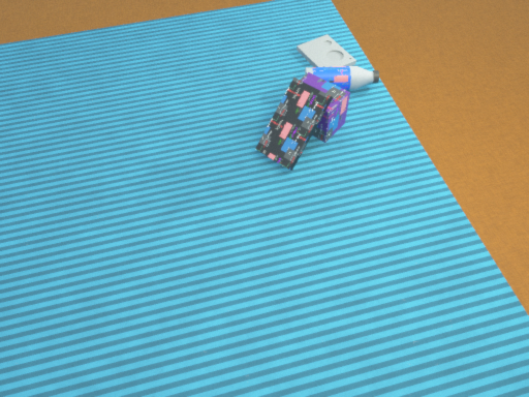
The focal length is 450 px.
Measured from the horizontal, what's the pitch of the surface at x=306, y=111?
40 deg
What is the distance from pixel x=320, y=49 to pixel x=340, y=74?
15.9 centimeters
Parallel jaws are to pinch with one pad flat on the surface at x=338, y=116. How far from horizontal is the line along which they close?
0 deg
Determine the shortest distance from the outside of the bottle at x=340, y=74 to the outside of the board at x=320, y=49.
1.5 centimeters
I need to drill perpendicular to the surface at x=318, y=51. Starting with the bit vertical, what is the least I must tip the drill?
0 deg
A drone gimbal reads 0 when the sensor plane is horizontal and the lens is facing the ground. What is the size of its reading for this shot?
36 deg
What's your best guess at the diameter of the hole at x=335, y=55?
4.5 centimeters
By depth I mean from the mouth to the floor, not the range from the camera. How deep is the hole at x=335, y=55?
0.5 centimeters
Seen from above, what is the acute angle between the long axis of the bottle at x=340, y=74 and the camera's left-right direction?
2 deg
